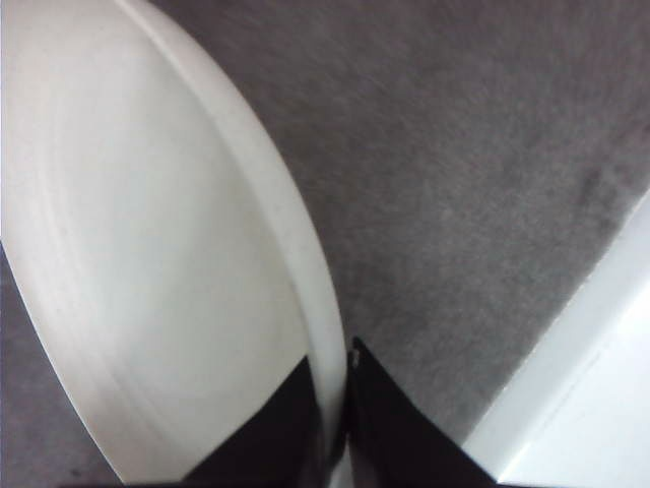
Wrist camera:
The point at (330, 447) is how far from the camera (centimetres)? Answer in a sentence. Seen from the camera, the point at (330, 447) lies at a depth of 9.8 centimetres.
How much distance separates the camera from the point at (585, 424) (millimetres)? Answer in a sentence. The estimated depth of the point at (585, 424) from the camera is 176 millimetres.
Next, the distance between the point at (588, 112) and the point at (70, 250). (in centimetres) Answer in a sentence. The distance of the point at (588, 112) from the point at (70, 250) is about 21.2 centimetres.
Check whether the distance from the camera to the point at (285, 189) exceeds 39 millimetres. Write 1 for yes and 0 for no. 1
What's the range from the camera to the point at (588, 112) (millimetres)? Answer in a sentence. Along the camera's viewing axis, the point at (588, 112) is 163 millimetres out.
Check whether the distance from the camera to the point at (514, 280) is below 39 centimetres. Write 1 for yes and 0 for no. 1
